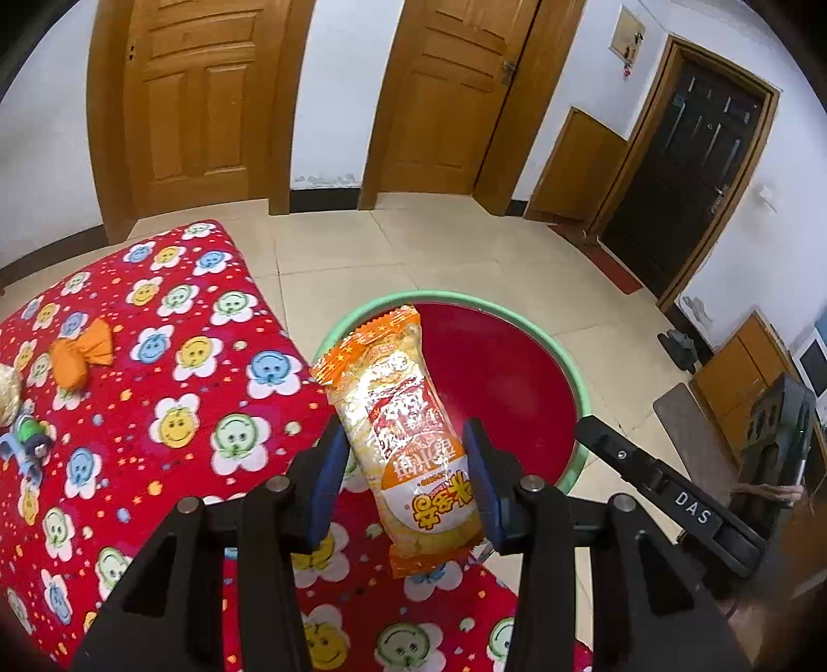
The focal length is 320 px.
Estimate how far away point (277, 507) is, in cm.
6.7
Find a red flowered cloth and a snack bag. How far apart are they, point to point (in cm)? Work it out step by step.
Red flowered cloth: pixel (205, 405), depth ≈ 16.4 cm
Snack bag: pixel (406, 446), depth ≈ 10.5 cm
Offset in the image plane ≈ 12.4 cm
Depth offset = 16.4 − 10.5 = 5.9 cm
Total distance = √(offset in the image plane² + depth offset²) = √(12.4² + 5.9²) = 13.7 cm
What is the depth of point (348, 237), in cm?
134.3
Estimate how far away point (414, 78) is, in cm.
122.5
